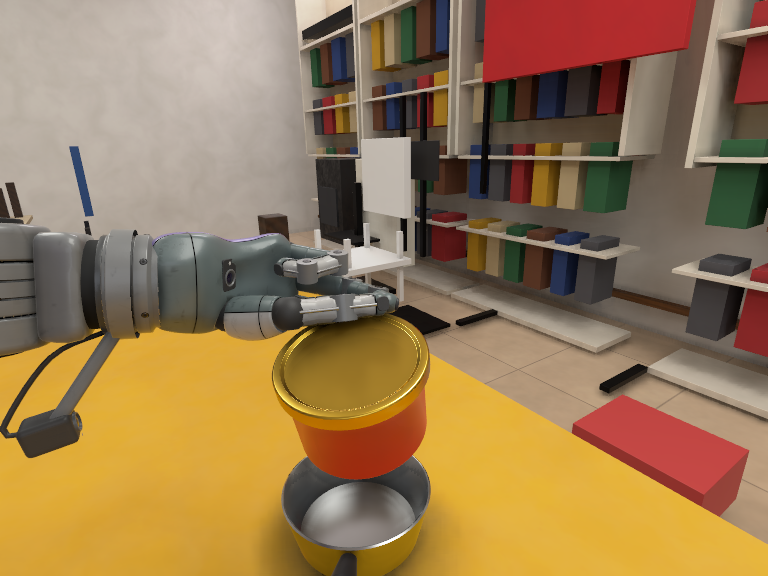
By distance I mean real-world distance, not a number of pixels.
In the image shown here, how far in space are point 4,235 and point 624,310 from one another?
10.471 feet

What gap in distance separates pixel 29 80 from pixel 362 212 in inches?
148.34

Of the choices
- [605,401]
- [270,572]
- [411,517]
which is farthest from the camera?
[605,401]

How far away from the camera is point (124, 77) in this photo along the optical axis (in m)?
4.692

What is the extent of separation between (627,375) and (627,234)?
1.034m

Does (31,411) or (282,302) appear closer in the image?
(282,302)

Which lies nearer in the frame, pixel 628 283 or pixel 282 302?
pixel 282 302

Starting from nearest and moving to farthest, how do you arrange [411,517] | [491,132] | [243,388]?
[411,517], [243,388], [491,132]

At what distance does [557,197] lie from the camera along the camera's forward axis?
2.658m

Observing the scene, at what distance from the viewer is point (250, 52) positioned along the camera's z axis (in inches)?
209.37

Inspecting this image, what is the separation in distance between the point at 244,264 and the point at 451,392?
0.471 m

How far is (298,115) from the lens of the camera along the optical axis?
5.829 meters

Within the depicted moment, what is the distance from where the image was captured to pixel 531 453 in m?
0.544

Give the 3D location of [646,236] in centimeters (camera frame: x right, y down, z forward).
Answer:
(159.7, -31.3, 267.0)

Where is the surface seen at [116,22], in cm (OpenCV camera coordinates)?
(-276.9, -274.8, 454.3)

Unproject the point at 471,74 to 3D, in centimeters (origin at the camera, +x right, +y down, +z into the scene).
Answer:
(58.9, -143.8, 295.6)

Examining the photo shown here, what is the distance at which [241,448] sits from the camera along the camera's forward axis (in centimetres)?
56.6

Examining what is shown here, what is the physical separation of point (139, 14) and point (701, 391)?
231.30 inches

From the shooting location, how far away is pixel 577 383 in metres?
2.188

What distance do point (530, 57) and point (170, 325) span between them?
8.084 ft

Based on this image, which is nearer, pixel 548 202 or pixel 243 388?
pixel 243 388

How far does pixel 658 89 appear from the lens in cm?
215.8

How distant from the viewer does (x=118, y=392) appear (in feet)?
2.312
